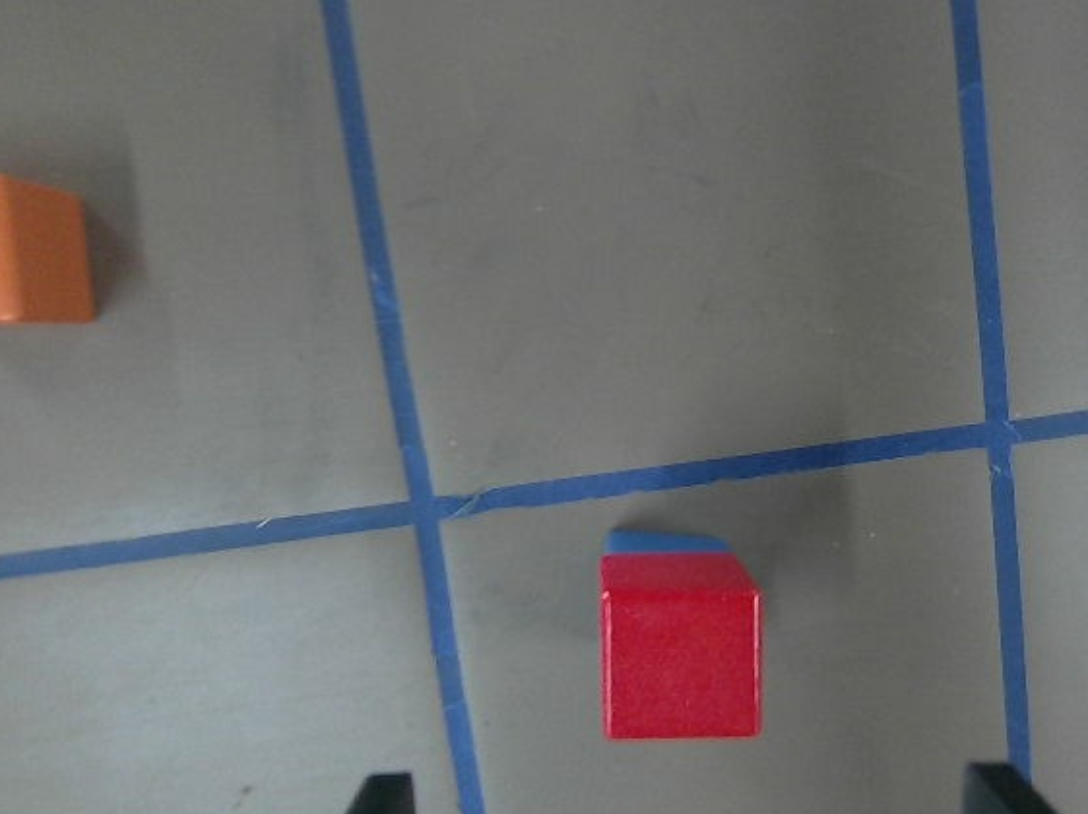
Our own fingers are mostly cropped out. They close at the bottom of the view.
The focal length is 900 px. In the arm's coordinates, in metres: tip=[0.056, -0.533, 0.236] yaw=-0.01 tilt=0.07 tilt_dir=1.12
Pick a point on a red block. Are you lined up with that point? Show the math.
Red block: pixel (679, 613)
Spot straight below the gripper: (645, 633)
Error right in the picture ≈ 0.011 m
Error up in the picture ≈ 0.006 m
Picture right, in the arm's axes = (cos(yaw), sin(yaw)) = (cos(-0.01), sin(-0.01)) = (1.000, -0.010)
Picture up, in the arm's axes = (-sin(yaw), cos(yaw)) = (0.010, 1.000)
Move = error right × picture right + error up × picture up = 0.011 × (1.000, -0.010) + 0.006 × (0.010, 1.000) = (0.011, 0.006) m
Target = tip + move = (0.056, -0.533) + (0.011, 0.006) = (0.067, -0.527) m
Length of the move = √(0.011² + 0.006²) = 0.013 m
Lined up (within 0.02 m)? 0.013 < 0.02, so yes
